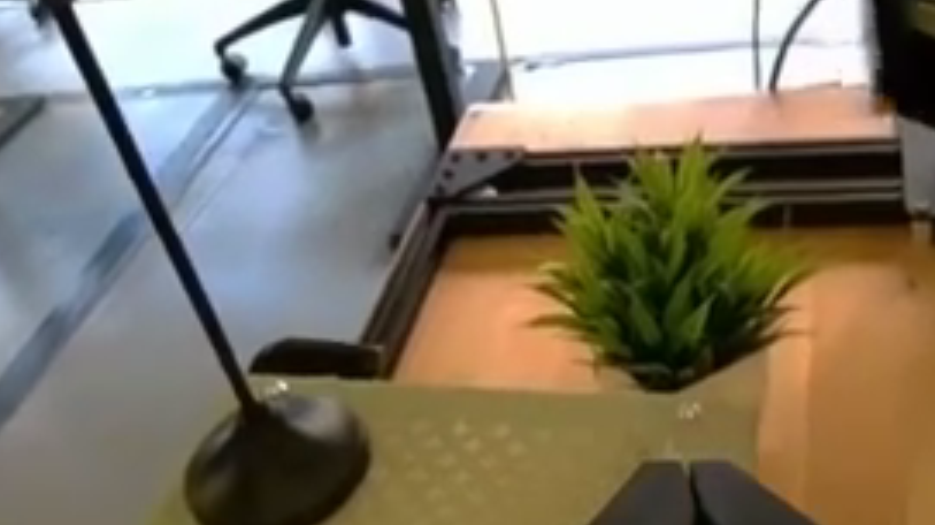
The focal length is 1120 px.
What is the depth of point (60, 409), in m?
2.15
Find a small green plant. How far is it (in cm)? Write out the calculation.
Pixel: (671, 284)
Edges: (573, 334), (752, 205)
Span in the image = sqrt((752 - 573)^2 + (334 - 205)^2) = 221 px
Physical span: about 10.0 cm
Distance = focal length * physical span / span in the image = 1120 * 10.0 / 221 = 50.7 cm
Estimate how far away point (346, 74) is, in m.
3.08
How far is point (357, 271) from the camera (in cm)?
235.1
